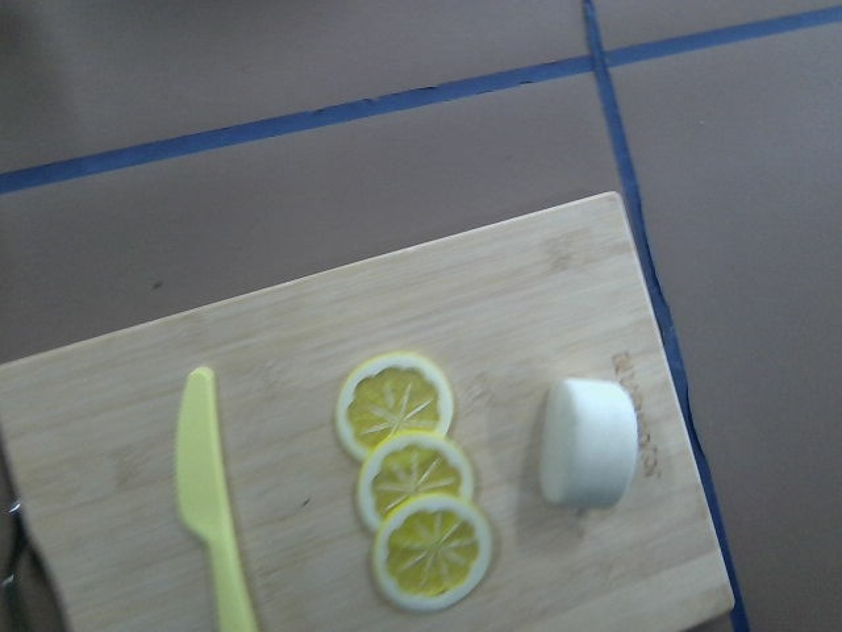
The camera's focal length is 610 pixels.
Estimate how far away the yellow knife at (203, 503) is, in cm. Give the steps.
True size ~ 2.0 cm
Edges: (180, 507), (228, 499)
Size in pixels = sqrt((228 - 180)**2 + (507 - 499)**2) = 49 px
Distance from the camera = focal length * true size / size in pixels = 610 * 2.0 / 49 = 24.9 cm
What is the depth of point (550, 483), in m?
0.266
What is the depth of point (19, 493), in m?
0.252
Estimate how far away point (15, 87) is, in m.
0.274
